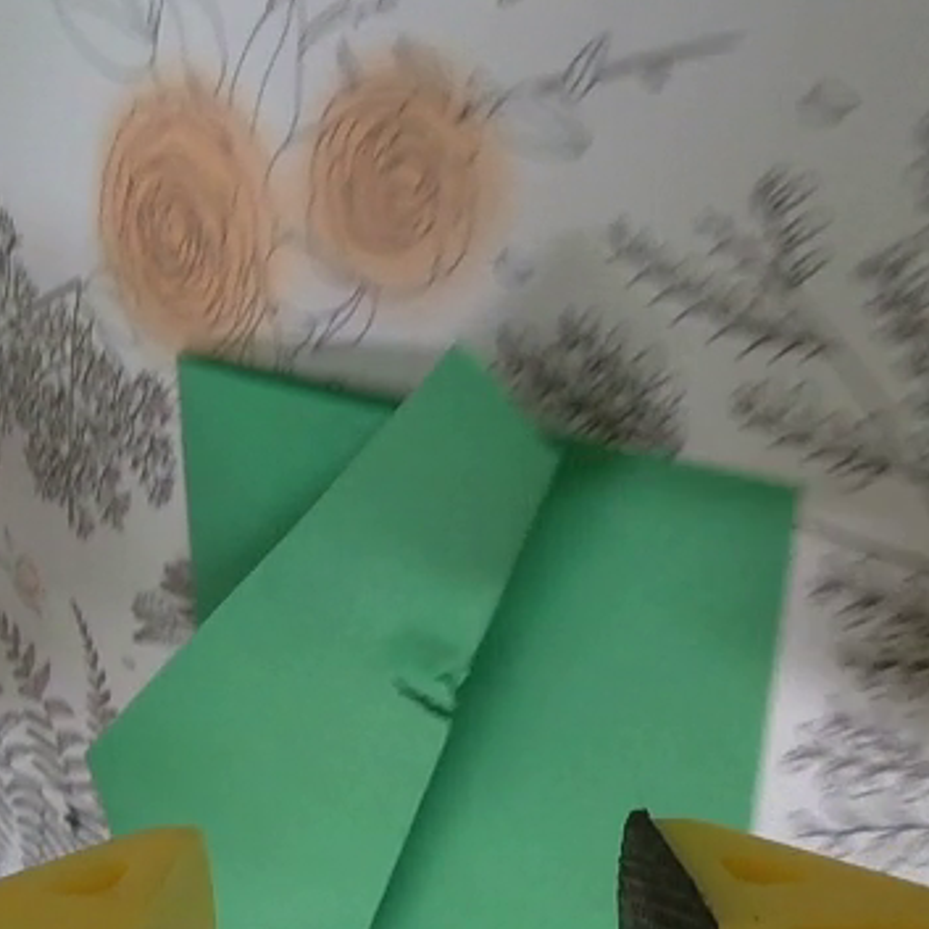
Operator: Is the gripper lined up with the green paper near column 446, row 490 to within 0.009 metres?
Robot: Nope
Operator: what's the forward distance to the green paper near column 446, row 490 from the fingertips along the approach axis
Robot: 1.5 inches ahead.
